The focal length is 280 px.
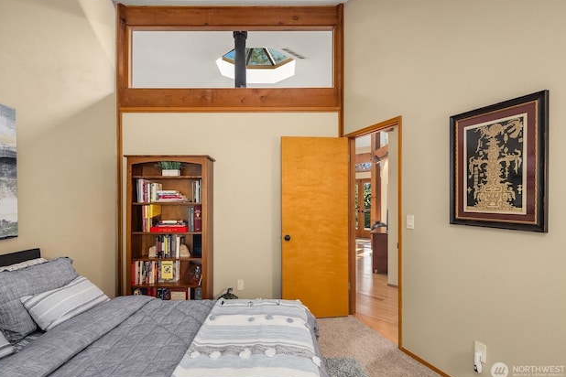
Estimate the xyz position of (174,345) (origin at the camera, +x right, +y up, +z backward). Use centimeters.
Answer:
(-57, -82, -145)

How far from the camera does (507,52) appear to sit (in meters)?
1.81

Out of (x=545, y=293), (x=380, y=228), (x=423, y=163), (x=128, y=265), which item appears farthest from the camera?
(x=380, y=228)

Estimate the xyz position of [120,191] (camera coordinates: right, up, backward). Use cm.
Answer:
(-193, -4, -328)

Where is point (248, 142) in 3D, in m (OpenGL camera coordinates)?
(-0.41, 0.56, -3.33)

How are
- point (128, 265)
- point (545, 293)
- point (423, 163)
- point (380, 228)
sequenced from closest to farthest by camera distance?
1. point (545, 293)
2. point (423, 163)
3. point (128, 265)
4. point (380, 228)

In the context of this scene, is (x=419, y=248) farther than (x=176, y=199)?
No

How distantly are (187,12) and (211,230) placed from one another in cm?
262

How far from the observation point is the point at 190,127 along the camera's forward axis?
3312 millimetres

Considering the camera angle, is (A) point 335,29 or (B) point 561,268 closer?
(B) point 561,268

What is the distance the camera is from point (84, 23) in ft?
9.11

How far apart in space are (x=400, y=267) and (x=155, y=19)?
3.90 m

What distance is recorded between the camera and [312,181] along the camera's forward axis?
319cm

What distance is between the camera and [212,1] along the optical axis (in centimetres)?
326

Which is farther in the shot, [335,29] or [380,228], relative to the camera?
[380,228]

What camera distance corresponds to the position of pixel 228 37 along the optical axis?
353 centimetres

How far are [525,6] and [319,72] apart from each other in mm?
2088

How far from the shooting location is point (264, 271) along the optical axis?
3.30m

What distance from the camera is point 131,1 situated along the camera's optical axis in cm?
327

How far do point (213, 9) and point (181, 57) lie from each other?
2.27ft

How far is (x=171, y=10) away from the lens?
3327 mm

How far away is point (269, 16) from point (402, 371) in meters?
3.86

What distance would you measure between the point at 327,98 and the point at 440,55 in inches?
51.8
